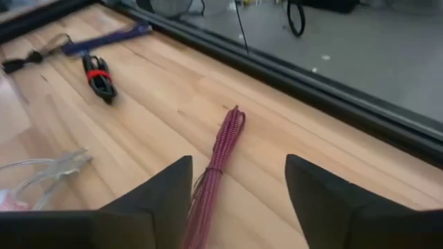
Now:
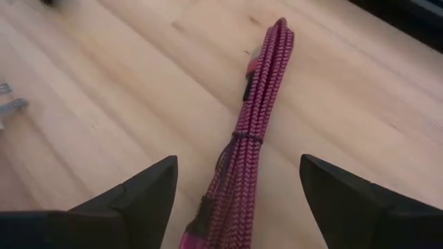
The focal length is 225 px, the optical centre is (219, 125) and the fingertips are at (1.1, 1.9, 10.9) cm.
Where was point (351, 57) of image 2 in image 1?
[283, 125]
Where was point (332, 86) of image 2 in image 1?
[271, 141]
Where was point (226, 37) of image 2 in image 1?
[207, 117]
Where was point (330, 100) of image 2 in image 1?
[269, 150]
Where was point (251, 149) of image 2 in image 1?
[215, 175]
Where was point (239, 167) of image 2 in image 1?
[207, 186]
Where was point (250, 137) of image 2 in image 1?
[215, 169]
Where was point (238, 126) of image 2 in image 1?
[209, 164]
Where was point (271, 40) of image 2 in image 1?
[229, 116]
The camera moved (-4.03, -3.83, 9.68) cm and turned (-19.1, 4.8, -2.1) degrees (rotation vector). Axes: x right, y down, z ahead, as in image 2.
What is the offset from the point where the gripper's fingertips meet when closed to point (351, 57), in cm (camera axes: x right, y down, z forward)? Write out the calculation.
Same point in image 1: (283, 125)
Lens distortion: small
With the camera's turn undone = (283, 125) rotated by (19.1, -4.8, 2.1) degrees = (267, 50)
Disparity in x = 267 - 351 = -84 px
Pixels from centre = 267 - 219 = 48 px
Depth = (focal length × move right - pixels from centre × move ahead) / disparity = (225 × (-4.03) - 48 × 9.68) / (-84) = (-906.75 - 464.64) / (-84) = -1371.39 / (-84) = 16.3 cm
Right of the camera ≈ 9.7 cm
Down from the camera ≈ -5.0 cm
From the fingertips = (right, down, depth) - fingertips = (9.7, -5.0, 16.3) - (1.1, 1.9, 10.9) = (8.6, -6.9, 5.4) cm
Is that point where the fingertips would close? no
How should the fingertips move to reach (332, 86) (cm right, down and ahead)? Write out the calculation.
Same point in image 1: (271, 141)
Lens distortion: small
With the camera's turn undone = (271, 141) rotated by (19.1, -4.8, 2.1) degrees = (253, 67)
Disparity in x = 253 - 332 = -79 px
Pixels from centre = 253 - 219 = 34 px
Depth = (focal length × move right - pixels from centre × move ahead) / disparity = (225 × (-4.03) - 34 × 9.68) / (-79) = (-906.75 - 329.12) / (-79) = -1235.87 / (-79) = 15.6 cm
Right of the camera = (x - centre x) × depth / focal length = (332 - 219) × 15.6 / 225 = 7.8 cm
Down from the camera = (y - centre y) × depth / focal length = (86 - 125) × 15.6 / 225 = -2.7 cm
From the fingertips = (right, down, depth) - fingertips = (7.8, -2.7, 15.6) - (1.1, 1.9, 10.9) = (6.7, -4.6, 4.7) cm
Is that point where the fingertips would close? no
